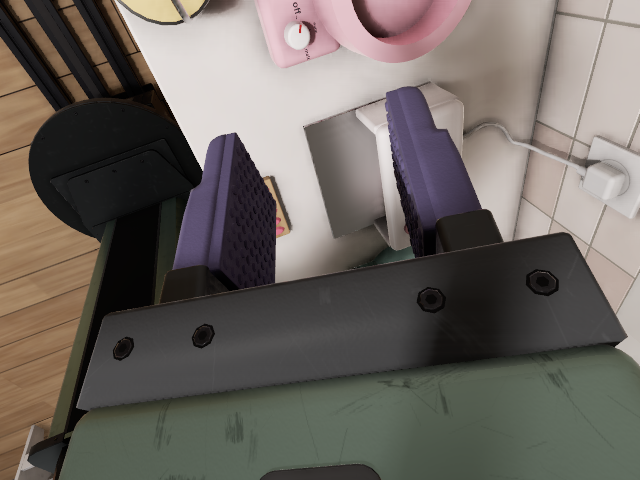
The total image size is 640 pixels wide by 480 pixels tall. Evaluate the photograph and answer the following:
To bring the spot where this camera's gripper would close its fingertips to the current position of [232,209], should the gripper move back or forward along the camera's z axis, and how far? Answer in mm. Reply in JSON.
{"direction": "back", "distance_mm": 28}

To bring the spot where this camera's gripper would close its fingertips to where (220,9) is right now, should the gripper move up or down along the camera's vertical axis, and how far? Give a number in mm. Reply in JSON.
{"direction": "up", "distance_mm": 203}

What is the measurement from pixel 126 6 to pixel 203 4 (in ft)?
0.203

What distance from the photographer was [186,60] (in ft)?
1.256

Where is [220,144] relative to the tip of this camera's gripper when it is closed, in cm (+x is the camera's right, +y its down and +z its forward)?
(-3.2, 0.0, -1.4)

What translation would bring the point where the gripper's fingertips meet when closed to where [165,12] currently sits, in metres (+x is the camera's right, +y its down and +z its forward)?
(-0.133, -0.164, 0.181)

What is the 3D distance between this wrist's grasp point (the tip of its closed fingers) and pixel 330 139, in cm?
36.8

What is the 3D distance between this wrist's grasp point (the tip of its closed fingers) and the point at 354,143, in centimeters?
38.4

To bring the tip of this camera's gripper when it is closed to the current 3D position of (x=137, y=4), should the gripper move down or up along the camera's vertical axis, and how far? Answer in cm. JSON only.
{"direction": "up", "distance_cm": 16.6}

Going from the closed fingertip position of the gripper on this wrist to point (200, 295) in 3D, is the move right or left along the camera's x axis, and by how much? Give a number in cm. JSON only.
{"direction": "left", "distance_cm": 2.8}

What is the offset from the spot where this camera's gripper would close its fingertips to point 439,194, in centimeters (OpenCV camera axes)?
(2.6, 2.0, -4.7)

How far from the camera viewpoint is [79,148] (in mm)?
918

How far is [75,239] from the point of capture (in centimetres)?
131.8

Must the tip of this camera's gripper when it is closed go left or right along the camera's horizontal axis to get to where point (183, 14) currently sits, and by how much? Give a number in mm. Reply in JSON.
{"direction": "left", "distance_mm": 108}

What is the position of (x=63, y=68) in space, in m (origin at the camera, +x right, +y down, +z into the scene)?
(-0.713, -0.477, 1.004)

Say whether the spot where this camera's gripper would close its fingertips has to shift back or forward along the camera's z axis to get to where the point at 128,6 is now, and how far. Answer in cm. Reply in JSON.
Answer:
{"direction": "forward", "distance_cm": 17.1}

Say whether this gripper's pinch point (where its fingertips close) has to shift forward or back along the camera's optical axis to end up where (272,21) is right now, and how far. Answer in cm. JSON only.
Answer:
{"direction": "forward", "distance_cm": 22.2}

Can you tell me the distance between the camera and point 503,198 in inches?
25.89

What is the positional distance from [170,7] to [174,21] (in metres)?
0.010

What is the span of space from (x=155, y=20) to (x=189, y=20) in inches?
1.63
